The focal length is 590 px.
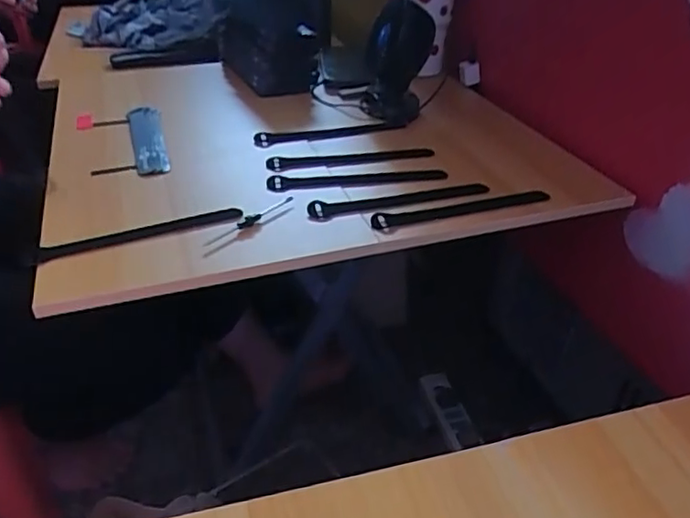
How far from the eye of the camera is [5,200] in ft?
2.93

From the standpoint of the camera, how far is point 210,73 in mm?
1075

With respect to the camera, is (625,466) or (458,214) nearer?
(625,466)

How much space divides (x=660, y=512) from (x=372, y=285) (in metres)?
0.79

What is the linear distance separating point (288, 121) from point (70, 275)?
0.61 meters

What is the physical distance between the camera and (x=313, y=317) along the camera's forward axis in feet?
2.66

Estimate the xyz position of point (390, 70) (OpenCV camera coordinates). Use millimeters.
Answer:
(70, -292, 918)

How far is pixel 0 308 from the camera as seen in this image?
0.65 m

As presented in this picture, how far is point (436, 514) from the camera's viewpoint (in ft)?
1.20

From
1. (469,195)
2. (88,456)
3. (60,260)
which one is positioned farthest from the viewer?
(88,456)

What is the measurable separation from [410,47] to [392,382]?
2.246ft

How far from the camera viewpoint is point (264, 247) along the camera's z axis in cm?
54.8

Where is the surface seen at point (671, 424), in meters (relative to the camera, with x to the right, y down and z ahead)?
(0.248, 0.125, 0.449)

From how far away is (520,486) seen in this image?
1.263 ft

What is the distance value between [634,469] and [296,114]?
787mm

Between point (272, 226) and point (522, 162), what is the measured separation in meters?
0.41

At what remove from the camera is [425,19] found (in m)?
0.89

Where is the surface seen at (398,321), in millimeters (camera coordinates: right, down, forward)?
(109, 128, 1207)

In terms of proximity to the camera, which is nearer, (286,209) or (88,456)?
(286,209)

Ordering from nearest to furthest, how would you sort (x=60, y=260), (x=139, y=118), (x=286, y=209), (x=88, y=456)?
(x=60, y=260) < (x=286, y=209) < (x=139, y=118) < (x=88, y=456)

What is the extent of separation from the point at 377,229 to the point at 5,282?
0.45m

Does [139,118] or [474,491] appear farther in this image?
[139,118]

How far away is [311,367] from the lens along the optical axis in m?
0.95
